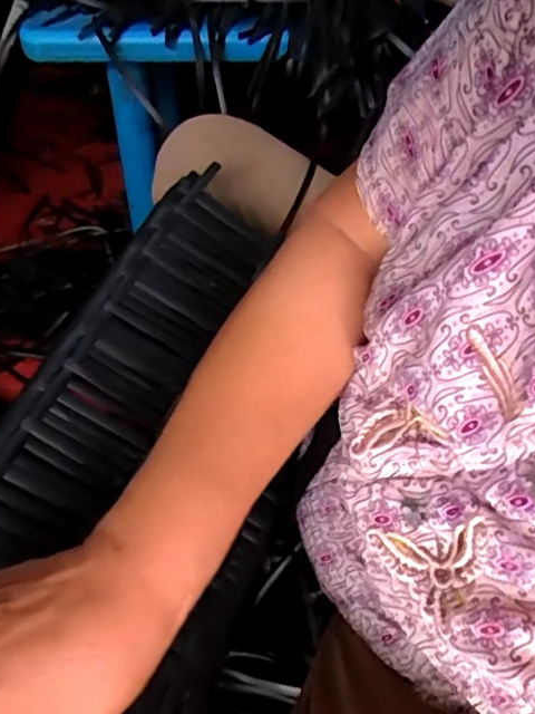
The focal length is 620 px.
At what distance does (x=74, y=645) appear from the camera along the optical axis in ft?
0.783

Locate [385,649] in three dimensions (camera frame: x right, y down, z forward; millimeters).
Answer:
(69, 173, 387)

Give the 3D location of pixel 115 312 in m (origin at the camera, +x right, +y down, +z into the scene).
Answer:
(-0.105, -0.031, 0.424)

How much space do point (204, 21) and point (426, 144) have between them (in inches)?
22.46

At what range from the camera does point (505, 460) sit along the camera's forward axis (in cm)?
25.1

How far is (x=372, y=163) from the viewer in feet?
1.008

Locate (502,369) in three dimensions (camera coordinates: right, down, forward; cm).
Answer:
(8.7, 0.4, 24.0)

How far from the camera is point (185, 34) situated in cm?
73.5

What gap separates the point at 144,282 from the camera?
44.7 cm

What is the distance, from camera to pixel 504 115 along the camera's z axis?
239 millimetres

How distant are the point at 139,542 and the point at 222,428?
0.061 meters

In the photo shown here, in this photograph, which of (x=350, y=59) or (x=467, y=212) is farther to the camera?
(x=350, y=59)

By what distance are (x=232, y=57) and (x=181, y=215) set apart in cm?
36.1

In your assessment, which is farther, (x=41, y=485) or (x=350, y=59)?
(x=350, y=59)

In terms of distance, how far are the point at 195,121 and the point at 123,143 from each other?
1.058 feet

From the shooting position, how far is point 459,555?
10.94 inches

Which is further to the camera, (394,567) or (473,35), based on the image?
(394,567)

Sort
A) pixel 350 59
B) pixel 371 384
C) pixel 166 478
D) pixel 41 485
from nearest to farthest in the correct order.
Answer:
pixel 166 478 < pixel 371 384 < pixel 41 485 < pixel 350 59

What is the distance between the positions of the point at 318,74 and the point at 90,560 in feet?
2.077

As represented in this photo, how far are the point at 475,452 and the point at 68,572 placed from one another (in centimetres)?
17.3

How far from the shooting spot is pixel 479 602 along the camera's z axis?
10.40 inches

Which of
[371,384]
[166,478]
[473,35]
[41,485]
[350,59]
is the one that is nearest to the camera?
[473,35]

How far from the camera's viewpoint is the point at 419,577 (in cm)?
28.8
